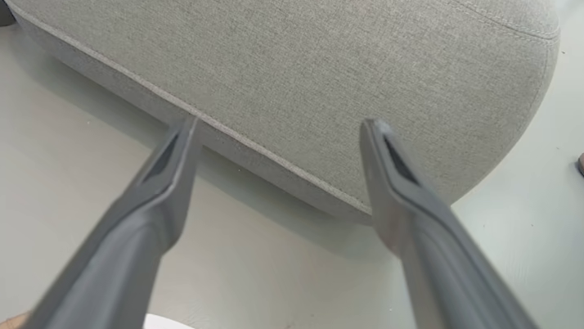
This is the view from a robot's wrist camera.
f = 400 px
For the spot at (124,146) versus the spot at (570,200), the deeper object is the spot at (570,200).
For the spot at (119,64) versus the spot at (110,119), the deeper object is the spot at (110,119).
For the spot at (202,62) versus the spot at (314,5), the deeper object is the spot at (202,62).
As far as I can tell, the spot at (76,48) is 15.5 inches from the camera.
A straight line from the spot at (202,62) to the spot at (76,48) would be 6.0 inches long.
In the real scene, the spot at (110,119) and the spot at (124,146) are separated by 1.7 inches, point to point.
